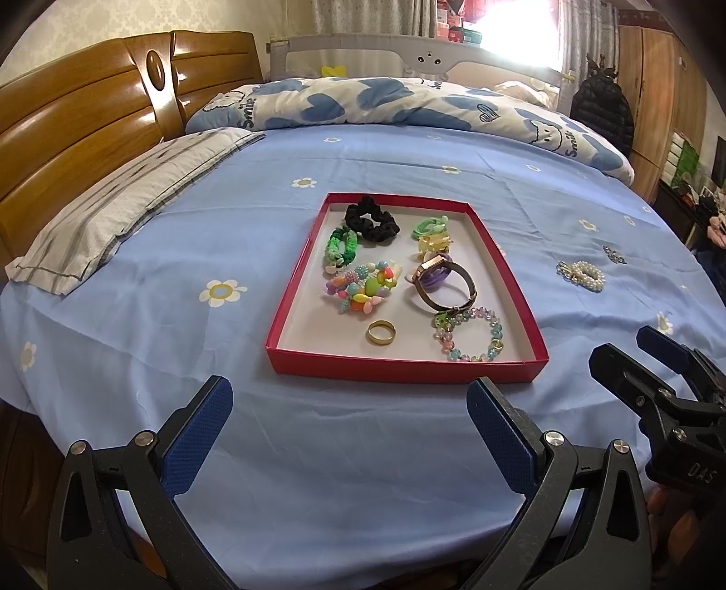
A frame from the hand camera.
1. Depth to pixel (537, 438), please. Tell me briefly.
Maybe 0.06 metres.
2. Identify the one closer to the camera: pixel (522, 466) or pixel (361, 304). Tell me briefly.
Pixel (522, 466) is nearer the lens.
3. Farther one, pixel (435, 454) or pixel (186, 156)? Tell me briefly.
Pixel (186, 156), it's more distant.
4. pixel (337, 59) further from lens than pixel (519, 425)
(Y/N)
Y
